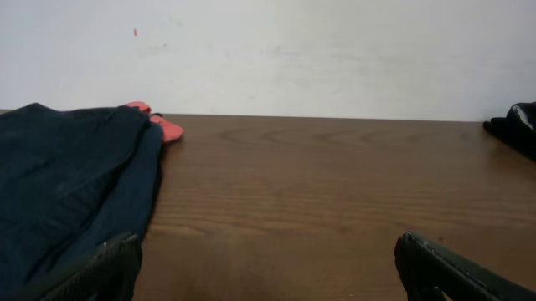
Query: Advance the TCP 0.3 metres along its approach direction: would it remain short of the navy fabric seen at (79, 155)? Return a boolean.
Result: false
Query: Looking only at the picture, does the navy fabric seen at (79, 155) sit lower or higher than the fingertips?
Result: higher
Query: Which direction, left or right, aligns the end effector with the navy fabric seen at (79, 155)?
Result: left
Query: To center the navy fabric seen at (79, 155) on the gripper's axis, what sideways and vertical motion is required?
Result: 0.260 metres to the left and 0.094 metres down
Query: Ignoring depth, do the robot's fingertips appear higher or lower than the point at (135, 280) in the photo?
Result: higher
